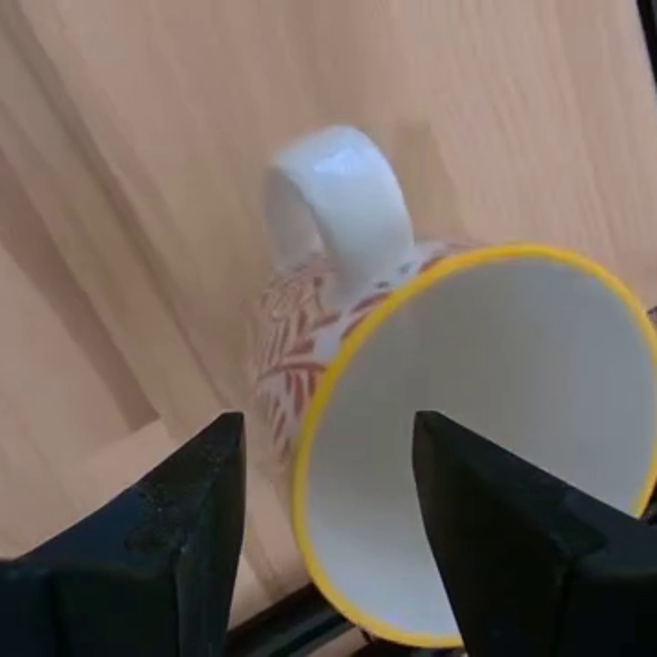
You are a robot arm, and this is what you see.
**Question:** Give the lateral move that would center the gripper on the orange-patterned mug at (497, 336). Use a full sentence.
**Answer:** The sideways correction needed to align the end effector with the orange-patterned mug at (497, 336) is 4 cm to the right.

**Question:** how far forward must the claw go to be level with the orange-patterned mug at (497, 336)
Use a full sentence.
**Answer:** Along the tool axis, the orange-patterned mug at (497, 336) sits beyond the tool tip by 2 cm.

